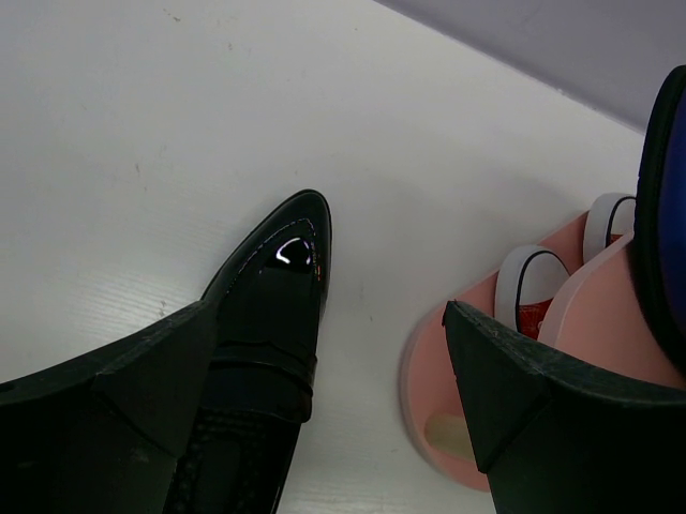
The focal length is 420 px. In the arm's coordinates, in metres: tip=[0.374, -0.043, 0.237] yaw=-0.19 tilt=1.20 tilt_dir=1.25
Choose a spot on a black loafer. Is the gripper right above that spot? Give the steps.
Black loafer: at (268, 293)
Going straight down, the gripper lands at: (268, 347)
Gap right in the image ≈ 0.000 m
Gap up in the image ≈ 0.040 m
Image right, in the arm's axes = (cos(yaw), sin(yaw)) = (cos(-0.19), sin(-0.19)) = (0.982, -0.189)
Image up, in the arm's axes = (-sin(yaw), cos(yaw)) = (0.189, 0.982)
Move = gap right × image right + gap up × image up = 0.000 × (0.982, -0.189) + 0.040 × (0.189, 0.982) = (0.008, 0.039) m
Target = tip + move = (0.374, -0.043) + (0.008, 0.039) = (0.382, -0.004) m
Length of the move = √(0.008² + 0.039²) = 0.040 m
Lined up (within 0.02 m)? 0.040 ≥ 0.02, so no
